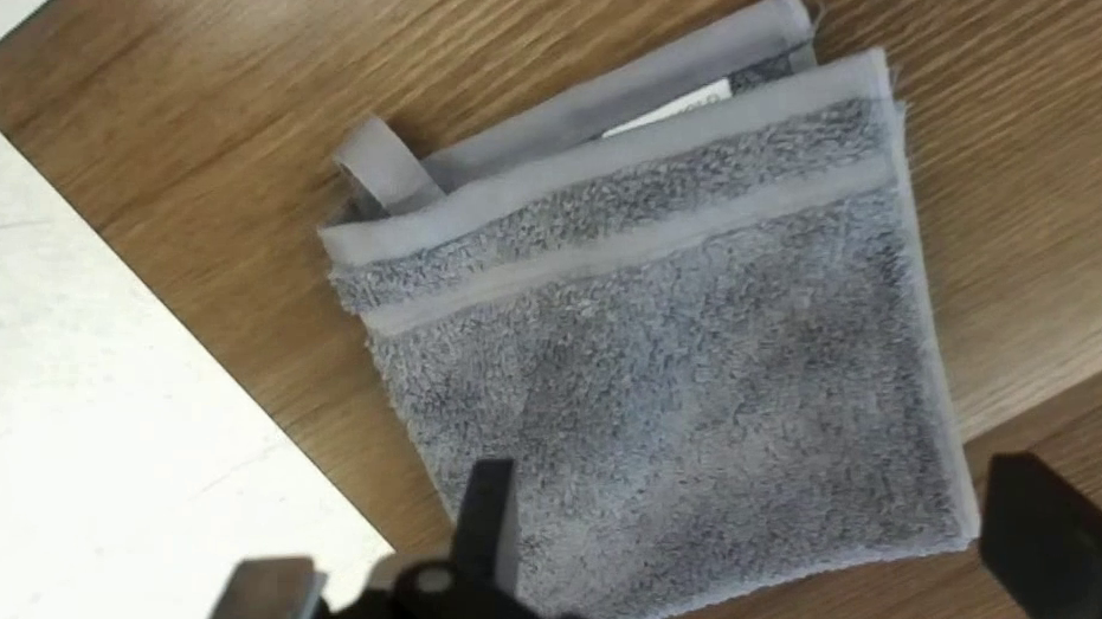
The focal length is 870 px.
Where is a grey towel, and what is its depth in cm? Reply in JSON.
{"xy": [656, 369], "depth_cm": 26.6}
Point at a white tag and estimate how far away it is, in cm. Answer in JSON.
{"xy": [668, 109], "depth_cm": 25.6}
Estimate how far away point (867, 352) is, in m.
0.261
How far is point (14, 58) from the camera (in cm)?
25.5
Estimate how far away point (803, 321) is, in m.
0.260
